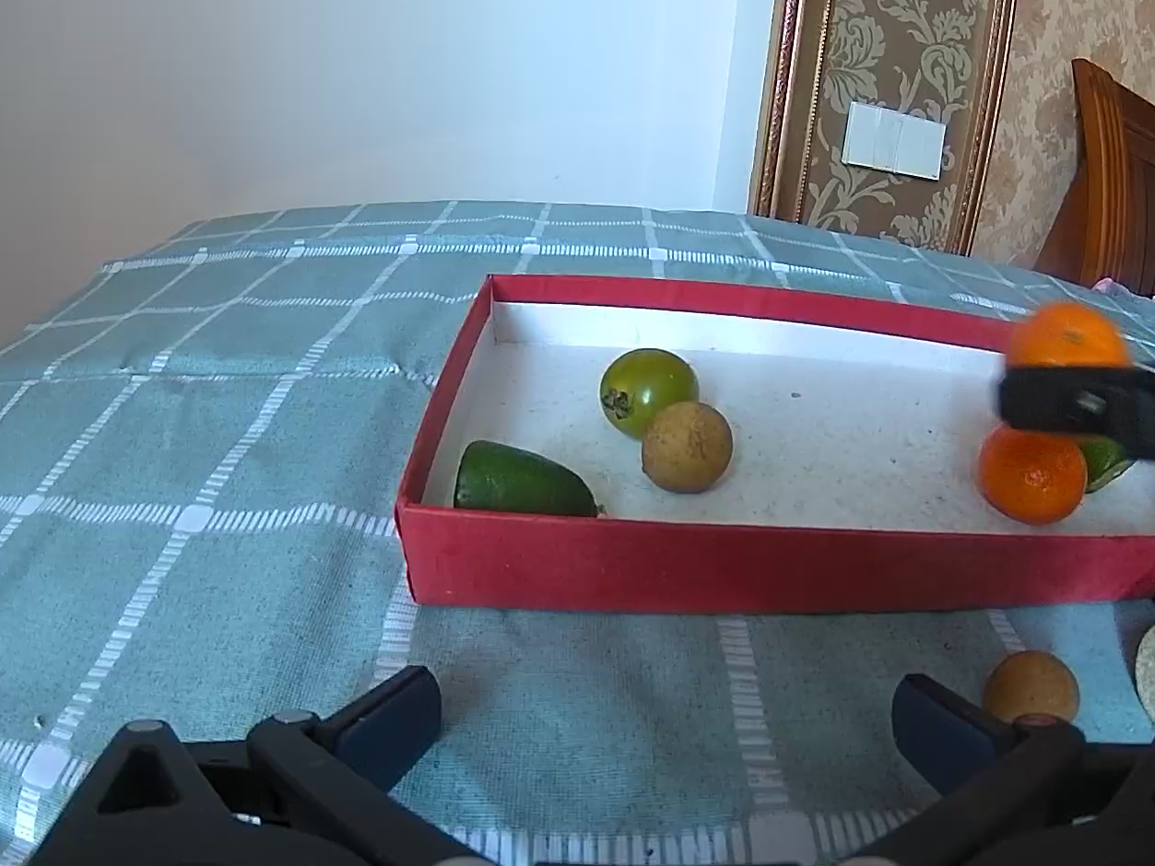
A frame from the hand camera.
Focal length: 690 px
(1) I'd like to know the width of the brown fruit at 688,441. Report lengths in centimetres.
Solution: approx. 2.9 centimetres
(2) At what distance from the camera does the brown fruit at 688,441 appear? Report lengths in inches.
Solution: approx. 8.4 inches
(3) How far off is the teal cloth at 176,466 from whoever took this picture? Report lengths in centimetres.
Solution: approx. 21.1 centimetres
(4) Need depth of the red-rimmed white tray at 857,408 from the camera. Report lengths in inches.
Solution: approx. 11.7 inches
